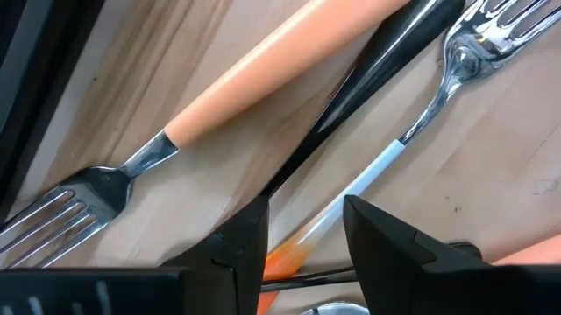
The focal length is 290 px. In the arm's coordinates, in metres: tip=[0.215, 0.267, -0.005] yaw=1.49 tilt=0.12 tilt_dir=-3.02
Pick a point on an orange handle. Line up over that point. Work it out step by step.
Orange handle: pixel (330, 21)
Going straight down, the gripper lands at: (307, 203)
Gap right in the picture ≈ 0.006 m
Gap up in the picture ≈ 0.066 m
Picture right, in the arm's axes = (cos(yaw), sin(yaw)) = (cos(1.49), sin(1.49)) = (0.081, 0.997)
Picture up, in the arm's axes = (-sin(yaw), cos(yaw)) = (-0.997, 0.081)
Move = gap right * picture right + gap up * picture up = 0.006 * (0.081, 0.997) + 0.066 * (-0.997, 0.081) = (-0.065, 0.011) m
Goal = tip + move = (0.215, 0.267) + (-0.065, 0.011) = (0.150, 0.278) m
Distance to move = sqrt((-0.065)^2 + 0.011^2) = 0.066 m
Lined up before moving (within 0.02 m)? 0.066 >= 0.02, so no
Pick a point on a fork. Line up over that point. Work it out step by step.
Fork: pixel (484, 43)
Going straight down, the gripper lands at: (307, 203)
Gap right in the picture ≈ 0.060 m
Gap up in the picture ≈ 0.060 m
Picture right, in the arm's axes = (cos(yaw), sin(yaw)) = (cos(1.49), sin(1.49)) = (0.081, 0.997)
Picture up, in the arm's axes = (-sin(yaw), cos(yaw)) = (-0.997, 0.081)
Move = gap right * picture right + gap up * picture up = 0.060 * (0.081, 0.997) + 0.060 * (-0.997, 0.081) = (-0.055, 0.065) m
Goal = tip + move = (0.215, 0.267) + (-0.055, 0.065) = (0.160, 0.332) m
Distance to move = sqrt((-0.055)^2 + 0.065^2) = 0.085 m
Lined up before moving (within 0.02 m)? 0.085 >= 0.02, so no
